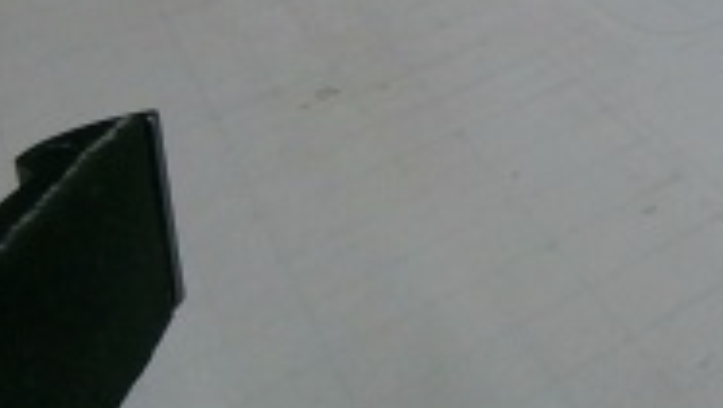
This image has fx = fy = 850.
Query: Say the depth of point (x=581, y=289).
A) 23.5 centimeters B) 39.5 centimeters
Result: A)
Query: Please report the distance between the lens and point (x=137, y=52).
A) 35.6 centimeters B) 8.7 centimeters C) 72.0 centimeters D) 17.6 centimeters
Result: A)
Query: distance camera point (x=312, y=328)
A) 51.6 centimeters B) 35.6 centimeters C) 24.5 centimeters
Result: C)
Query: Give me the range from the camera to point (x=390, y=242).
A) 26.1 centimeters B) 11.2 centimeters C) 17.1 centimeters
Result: A)
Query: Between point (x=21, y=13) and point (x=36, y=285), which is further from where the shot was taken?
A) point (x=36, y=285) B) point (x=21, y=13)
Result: B)
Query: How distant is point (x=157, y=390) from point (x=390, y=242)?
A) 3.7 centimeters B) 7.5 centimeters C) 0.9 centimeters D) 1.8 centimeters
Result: B)
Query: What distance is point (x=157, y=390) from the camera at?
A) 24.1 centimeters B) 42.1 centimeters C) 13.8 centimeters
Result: A)
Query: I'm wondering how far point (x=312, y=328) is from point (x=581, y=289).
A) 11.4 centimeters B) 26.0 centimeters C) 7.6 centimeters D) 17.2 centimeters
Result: C)
